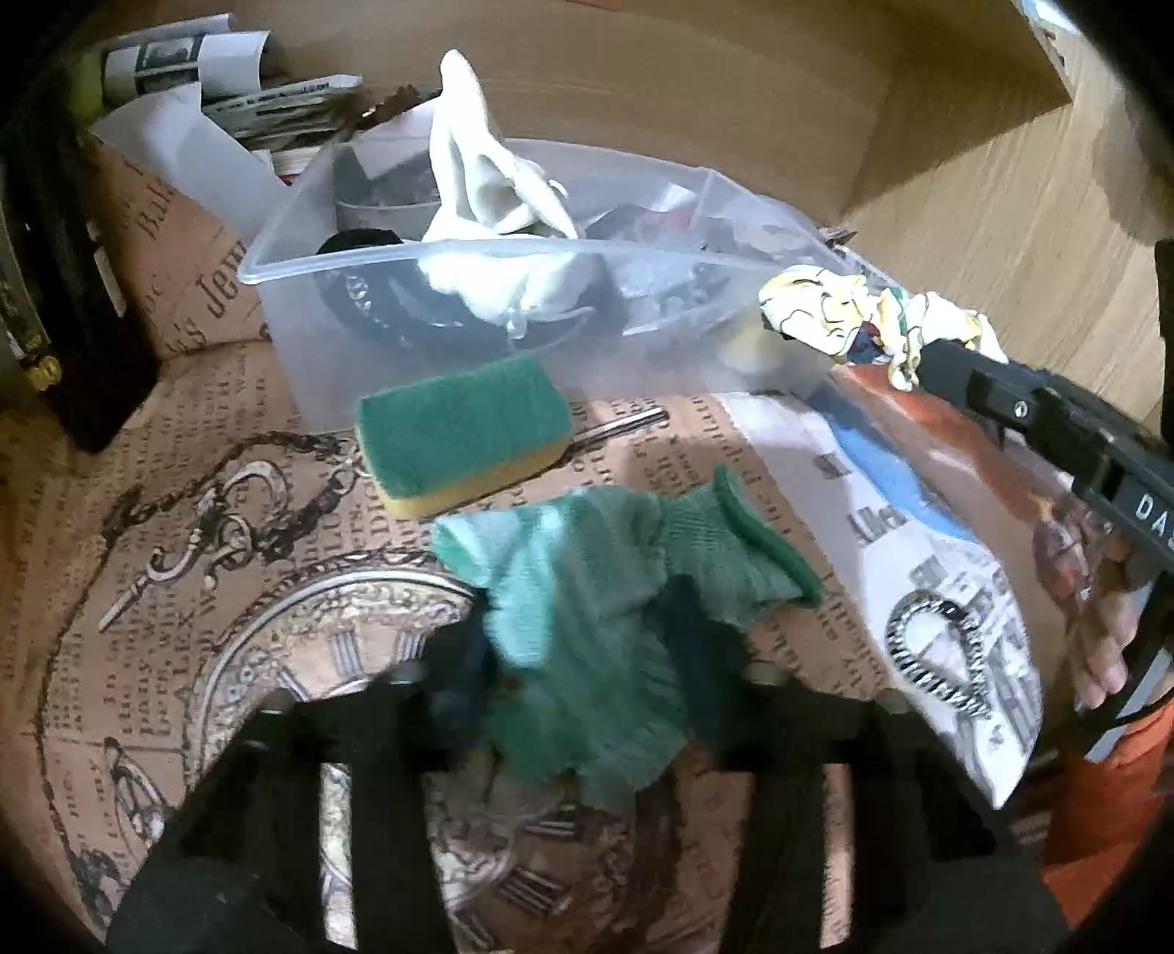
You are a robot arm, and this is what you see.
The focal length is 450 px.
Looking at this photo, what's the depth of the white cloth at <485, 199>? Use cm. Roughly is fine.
14 cm

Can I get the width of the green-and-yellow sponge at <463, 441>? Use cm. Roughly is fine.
4 cm

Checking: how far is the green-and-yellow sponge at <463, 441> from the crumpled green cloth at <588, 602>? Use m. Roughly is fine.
0.06 m

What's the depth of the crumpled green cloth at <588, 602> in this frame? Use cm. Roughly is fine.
10 cm

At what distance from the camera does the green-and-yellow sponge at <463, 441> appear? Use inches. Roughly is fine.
5 in

